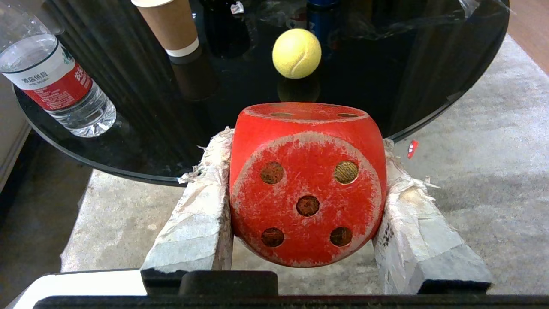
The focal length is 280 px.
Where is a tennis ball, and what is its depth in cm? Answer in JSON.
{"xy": [296, 49], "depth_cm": 34.5}
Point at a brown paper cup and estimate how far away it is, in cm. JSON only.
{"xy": [166, 14], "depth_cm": 39.1}
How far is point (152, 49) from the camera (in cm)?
47.7
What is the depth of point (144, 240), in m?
0.74
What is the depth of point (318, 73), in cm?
40.1
